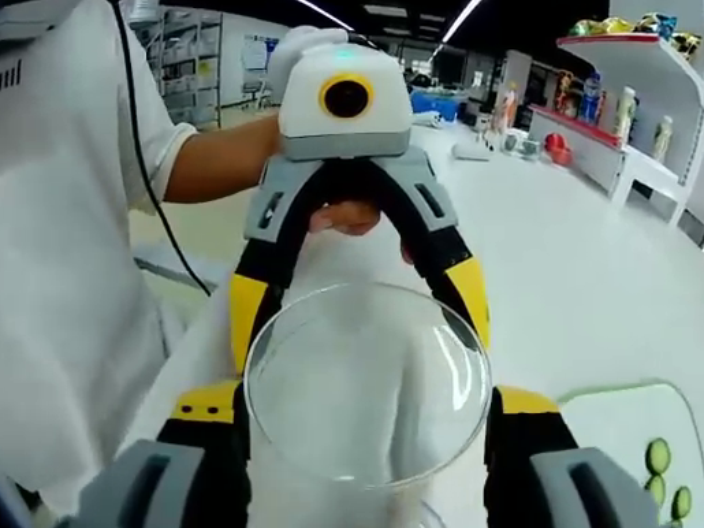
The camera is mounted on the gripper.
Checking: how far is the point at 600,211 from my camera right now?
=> 0.449 m
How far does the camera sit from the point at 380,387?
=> 0.136 m
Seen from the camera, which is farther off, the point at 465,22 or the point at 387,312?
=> The point at 465,22
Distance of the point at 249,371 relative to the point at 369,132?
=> 0.137 m
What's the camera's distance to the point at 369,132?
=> 0.149 m
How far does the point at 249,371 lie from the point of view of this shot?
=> 0.116 m
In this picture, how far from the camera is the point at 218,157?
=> 0.276 m
